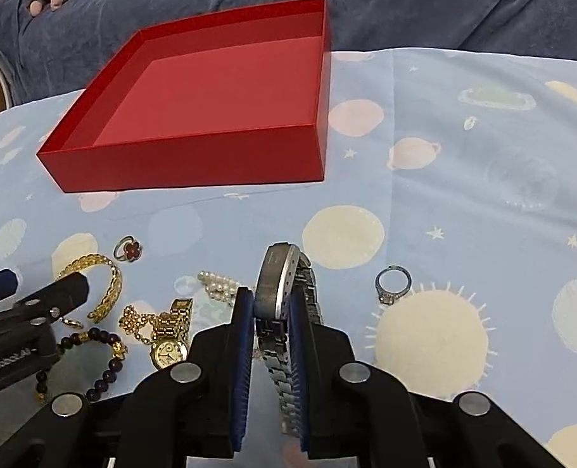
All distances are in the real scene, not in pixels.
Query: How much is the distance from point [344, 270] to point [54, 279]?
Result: Somewhere around 21.3 cm.
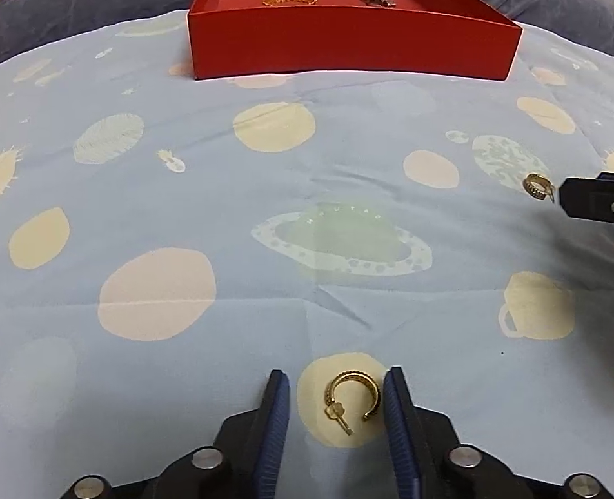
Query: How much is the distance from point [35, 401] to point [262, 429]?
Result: Somewhere around 9.6 cm.
